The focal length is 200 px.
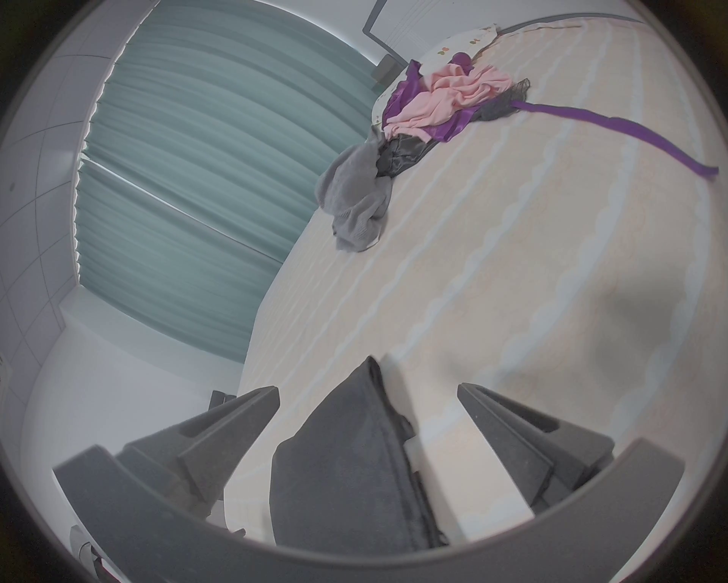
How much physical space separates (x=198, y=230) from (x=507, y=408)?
196.3cm

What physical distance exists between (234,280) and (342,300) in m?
1.773

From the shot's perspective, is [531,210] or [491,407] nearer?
[491,407]

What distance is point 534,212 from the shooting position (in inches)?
4.83

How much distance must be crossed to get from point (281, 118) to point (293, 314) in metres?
1.373

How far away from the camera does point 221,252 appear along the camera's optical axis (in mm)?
1457

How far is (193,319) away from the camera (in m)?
1.752

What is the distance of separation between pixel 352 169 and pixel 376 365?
327 millimetres

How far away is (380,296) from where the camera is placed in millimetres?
248

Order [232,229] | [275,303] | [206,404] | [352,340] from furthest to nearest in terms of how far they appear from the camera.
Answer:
[206,404], [232,229], [275,303], [352,340]

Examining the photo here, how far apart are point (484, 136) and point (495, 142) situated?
0.109ft

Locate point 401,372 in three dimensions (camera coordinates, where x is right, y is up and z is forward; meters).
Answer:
(0.035, -0.074, 0.173)

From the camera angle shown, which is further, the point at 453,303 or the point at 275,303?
the point at 275,303

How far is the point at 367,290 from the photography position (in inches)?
10.97

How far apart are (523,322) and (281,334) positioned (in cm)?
58.7

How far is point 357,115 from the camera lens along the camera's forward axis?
1.112 meters

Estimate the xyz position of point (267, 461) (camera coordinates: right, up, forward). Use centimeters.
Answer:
(-20.1, -35.4, 30.7)

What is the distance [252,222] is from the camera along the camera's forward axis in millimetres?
1389

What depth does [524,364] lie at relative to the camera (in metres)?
0.097

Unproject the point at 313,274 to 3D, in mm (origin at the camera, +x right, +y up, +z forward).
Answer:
(-142, 50, 546)

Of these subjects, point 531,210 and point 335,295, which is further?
point 335,295

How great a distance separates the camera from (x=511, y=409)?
58 millimetres

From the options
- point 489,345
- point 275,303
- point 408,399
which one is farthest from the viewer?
point 275,303
